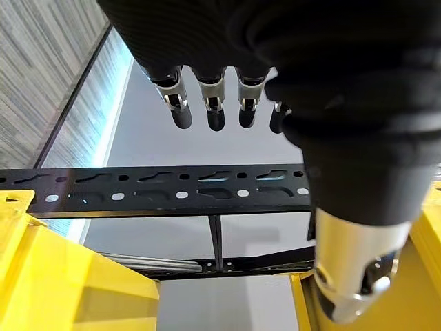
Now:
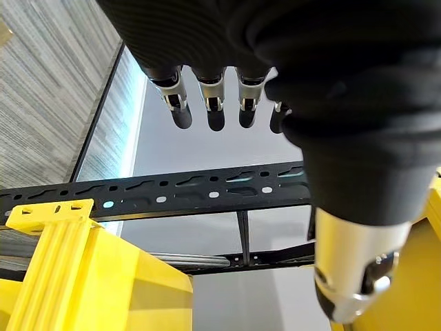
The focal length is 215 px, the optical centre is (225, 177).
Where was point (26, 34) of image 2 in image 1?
out of view
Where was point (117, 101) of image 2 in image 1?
[95, 88]
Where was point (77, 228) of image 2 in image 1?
[9, 224]
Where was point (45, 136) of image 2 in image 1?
[8, 119]
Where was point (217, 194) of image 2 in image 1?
[186, 194]
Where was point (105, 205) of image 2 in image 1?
[47, 199]
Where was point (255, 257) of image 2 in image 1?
[229, 263]
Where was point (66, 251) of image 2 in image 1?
out of view
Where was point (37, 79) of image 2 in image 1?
[5, 56]
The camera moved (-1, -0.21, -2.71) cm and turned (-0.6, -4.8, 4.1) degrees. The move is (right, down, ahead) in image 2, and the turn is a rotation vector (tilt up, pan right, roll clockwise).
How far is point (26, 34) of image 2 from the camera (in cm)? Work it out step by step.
Same point in image 1: out of view, so can't triangulate
Depth by eye ≈ 75.8 cm
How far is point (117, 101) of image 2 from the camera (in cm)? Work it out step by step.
Same point in image 1: (95, 88)
Lens distortion: small
Without the rotation = (95, 88) rotated by (0.6, 4.8, -4.1) degrees = (112, 98)
Disparity in x = 112 - 117 = -5 px, too small to triangulate
Depth by eye ≈ 120.5 cm
